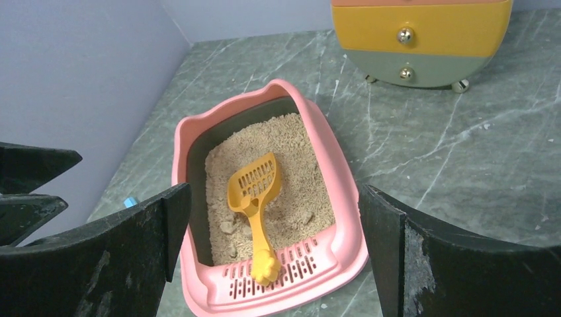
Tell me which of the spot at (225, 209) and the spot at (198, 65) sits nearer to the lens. The spot at (225, 209)
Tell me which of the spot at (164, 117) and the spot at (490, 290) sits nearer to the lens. The spot at (490, 290)
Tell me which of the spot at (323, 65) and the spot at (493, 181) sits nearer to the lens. The spot at (493, 181)
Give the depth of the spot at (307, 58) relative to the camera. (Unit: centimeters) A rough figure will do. Approx. 66 cm
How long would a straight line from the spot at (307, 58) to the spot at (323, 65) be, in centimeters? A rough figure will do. Approx. 5 cm
